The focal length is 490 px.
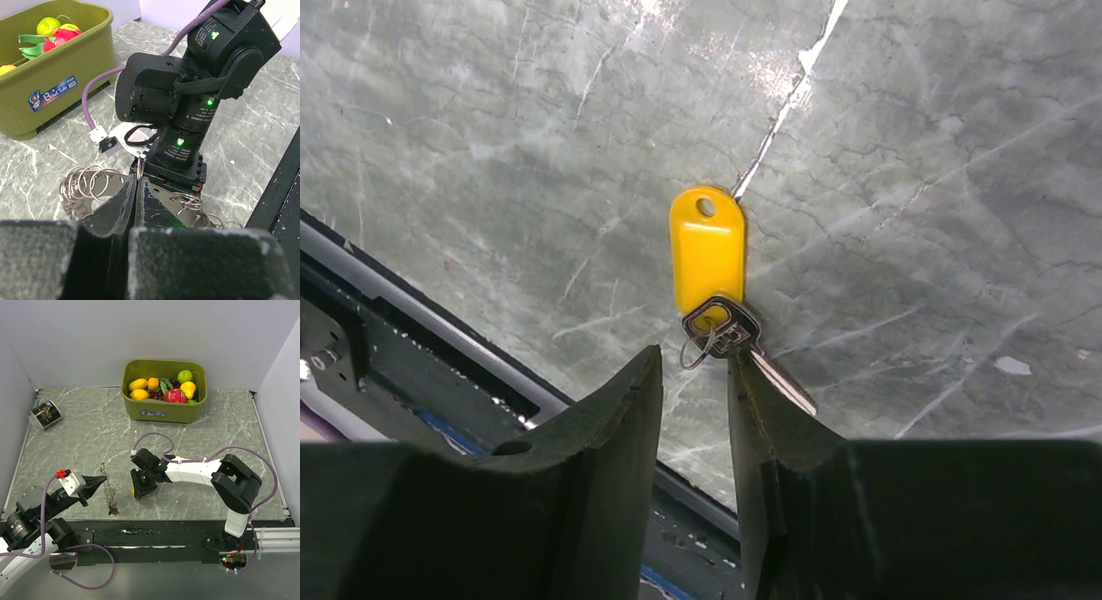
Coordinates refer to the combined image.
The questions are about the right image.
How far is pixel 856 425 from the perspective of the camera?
159 mm

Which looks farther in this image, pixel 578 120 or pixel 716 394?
pixel 716 394

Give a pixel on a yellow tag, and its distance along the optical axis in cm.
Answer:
[708,255], 14.3 cm

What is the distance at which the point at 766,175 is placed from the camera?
0.416 feet

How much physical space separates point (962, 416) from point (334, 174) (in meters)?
0.255

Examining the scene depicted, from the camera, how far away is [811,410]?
0.160 meters

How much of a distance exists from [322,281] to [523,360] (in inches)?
5.16

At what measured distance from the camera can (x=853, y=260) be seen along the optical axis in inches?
5.08

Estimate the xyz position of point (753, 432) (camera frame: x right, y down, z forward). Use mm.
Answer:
(7, 23, 85)

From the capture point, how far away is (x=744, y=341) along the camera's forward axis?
15.2 centimetres

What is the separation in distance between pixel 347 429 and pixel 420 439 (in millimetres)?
110

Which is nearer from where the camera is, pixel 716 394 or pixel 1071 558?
pixel 1071 558

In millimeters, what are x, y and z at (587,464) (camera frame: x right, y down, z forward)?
(-17, 23, 67)

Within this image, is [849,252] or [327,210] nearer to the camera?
[849,252]

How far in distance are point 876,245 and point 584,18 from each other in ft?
0.309

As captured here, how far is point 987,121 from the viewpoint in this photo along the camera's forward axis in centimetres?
10.1

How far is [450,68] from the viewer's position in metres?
0.150

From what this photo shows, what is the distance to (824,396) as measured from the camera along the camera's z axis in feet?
0.520
